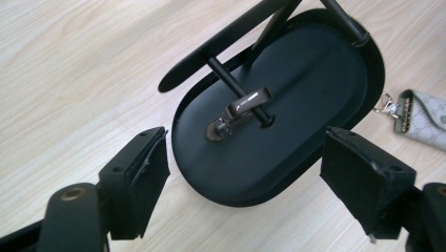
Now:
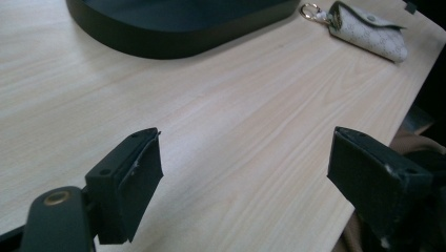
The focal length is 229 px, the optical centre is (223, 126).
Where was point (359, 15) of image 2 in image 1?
[431, 115]
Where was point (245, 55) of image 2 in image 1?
[308, 179]
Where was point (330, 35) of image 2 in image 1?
[394, 130]
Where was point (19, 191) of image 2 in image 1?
out of view
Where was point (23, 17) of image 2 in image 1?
hidden
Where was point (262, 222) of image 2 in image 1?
out of view
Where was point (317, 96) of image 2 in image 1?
hidden
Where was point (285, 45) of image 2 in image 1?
hidden
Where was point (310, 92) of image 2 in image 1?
hidden
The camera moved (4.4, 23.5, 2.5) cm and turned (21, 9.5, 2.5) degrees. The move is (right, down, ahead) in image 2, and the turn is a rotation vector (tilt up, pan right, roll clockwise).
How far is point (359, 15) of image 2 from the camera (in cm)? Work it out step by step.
Same point in image 1: (431, 115)
Lens distortion: small
Corrected for the turn = (431, 115) rotated by (-21, -9.5, -2.5) degrees = (378, 190)
Shift in y = 190 - 15 = 175 px
Pixels from centre = 190 - 126 = 64 px
Depth = (focal length * move down - pixels from centre * move ahead) / shift = (229 * 23.5 - 64 * 2.5) / 175 = (5381.5 - 160) / 175 = 5221.5 / 175 = 29.8 cm
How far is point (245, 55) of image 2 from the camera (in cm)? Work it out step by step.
Same point in image 1: (308, 179)
Lens distortion: small
Corrected for the turn = (308, 179) rotated by (-21, -9.5, -2.5) degrees = (281, 271)
Shift in y = 271 - 55 = 216 px
Pixels from centre = 271 - 126 = 145 px
Depth = (focal length * move down - pixels from centre * move ahead) / shift = (229 * 23.5 - 145 * 2.5) / 216 = (5381.5 - 362.5) / 216 = 5019 / 216 = 23.2 cm
